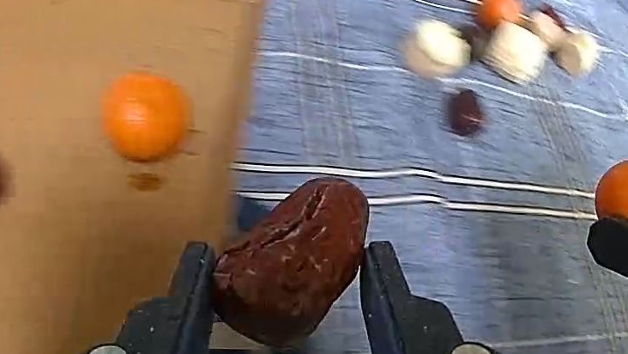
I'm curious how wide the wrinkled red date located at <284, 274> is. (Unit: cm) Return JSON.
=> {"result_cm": 2.4}
